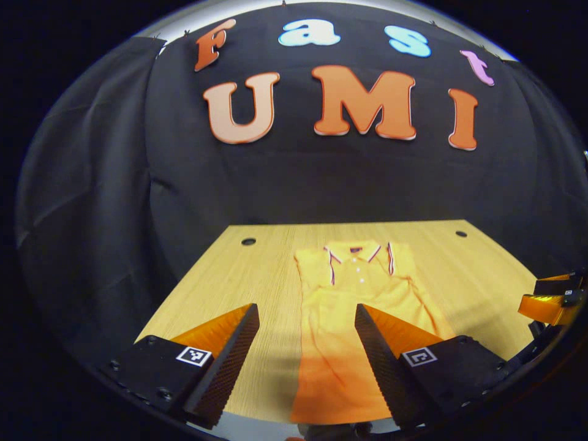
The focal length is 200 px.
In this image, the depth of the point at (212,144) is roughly 67.3 cm.
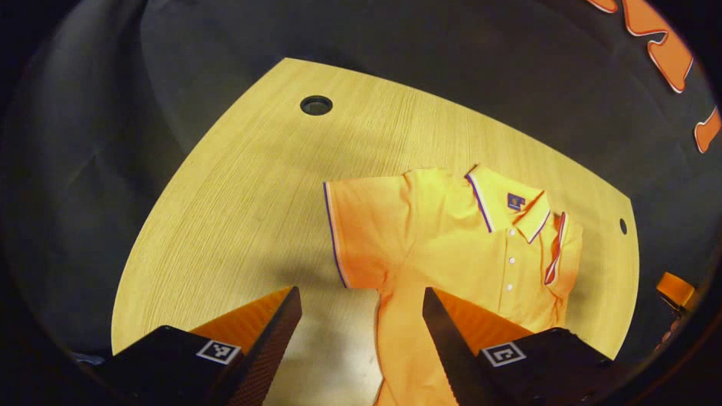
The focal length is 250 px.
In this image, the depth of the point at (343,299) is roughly 23.9 cm.
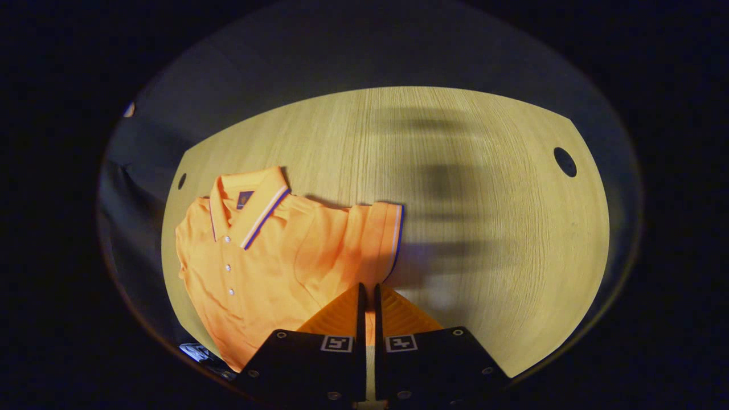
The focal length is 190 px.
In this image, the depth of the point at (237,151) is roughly 25.3 cm.
